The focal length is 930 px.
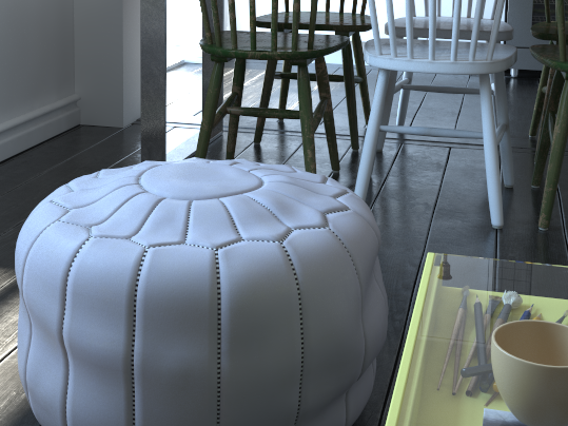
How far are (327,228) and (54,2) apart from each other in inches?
87.5

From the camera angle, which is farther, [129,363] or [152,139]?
[152,139]

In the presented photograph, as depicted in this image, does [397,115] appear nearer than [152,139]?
No

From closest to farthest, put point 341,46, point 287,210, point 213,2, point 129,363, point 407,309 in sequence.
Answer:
point 129,363 → point 287,210 → point 407,309 → point 213,2 → point 341,46

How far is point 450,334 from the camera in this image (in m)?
9.16

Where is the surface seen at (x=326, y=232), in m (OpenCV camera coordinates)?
(0.06, 0.03, 1.40)

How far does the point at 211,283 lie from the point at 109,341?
6.4 inches

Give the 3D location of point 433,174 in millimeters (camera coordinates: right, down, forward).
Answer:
(478, -124, 3001)

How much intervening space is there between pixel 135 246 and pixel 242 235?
153mm

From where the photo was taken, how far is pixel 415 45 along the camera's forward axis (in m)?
2.67

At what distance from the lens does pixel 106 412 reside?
1350 millimetres

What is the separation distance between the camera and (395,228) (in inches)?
98.3

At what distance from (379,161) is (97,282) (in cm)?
193

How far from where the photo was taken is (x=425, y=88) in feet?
11.0

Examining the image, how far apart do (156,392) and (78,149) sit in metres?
2.03

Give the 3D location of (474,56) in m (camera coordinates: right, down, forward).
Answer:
(0.50, -0.40, 2.40)

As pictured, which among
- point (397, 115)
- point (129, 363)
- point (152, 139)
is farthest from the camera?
point (397, 115)

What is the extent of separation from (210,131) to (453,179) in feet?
2.64

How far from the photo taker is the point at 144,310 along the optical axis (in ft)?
4.24

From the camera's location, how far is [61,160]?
3077mm

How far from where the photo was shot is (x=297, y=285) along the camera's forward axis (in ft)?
4.34

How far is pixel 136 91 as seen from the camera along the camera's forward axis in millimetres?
3620

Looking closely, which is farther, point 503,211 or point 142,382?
point 503,211
